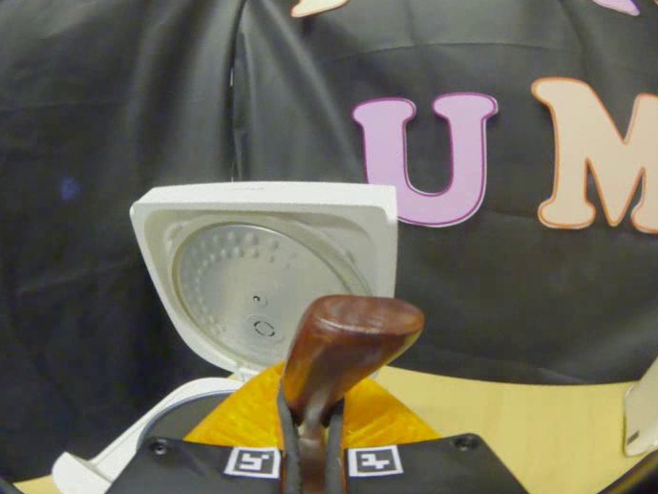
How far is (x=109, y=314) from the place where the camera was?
63.0 centimetres

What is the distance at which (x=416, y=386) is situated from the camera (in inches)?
19.24

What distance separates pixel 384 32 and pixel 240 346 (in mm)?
716

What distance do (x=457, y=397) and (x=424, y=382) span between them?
0.07 metres

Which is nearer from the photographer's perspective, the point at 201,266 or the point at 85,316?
the point at 201,266

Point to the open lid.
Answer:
[265,268]

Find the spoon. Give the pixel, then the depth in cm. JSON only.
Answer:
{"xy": [336, 354], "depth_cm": 7.4}

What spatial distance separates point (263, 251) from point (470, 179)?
46.0cm

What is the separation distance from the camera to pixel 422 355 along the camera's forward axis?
66.0 centimetres

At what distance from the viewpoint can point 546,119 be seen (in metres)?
0.42

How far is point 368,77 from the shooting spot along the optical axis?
0.56m

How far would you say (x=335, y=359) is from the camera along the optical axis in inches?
2.96

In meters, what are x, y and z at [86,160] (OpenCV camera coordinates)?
(-0.576, -0.232, 0.537)

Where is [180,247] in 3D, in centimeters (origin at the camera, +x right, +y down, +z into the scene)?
(-13.4, 0.1, 25.4)

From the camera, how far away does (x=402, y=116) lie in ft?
1.84

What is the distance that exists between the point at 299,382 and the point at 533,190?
575mm

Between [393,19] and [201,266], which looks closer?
[201,266]

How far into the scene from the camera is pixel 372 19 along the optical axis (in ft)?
1.63
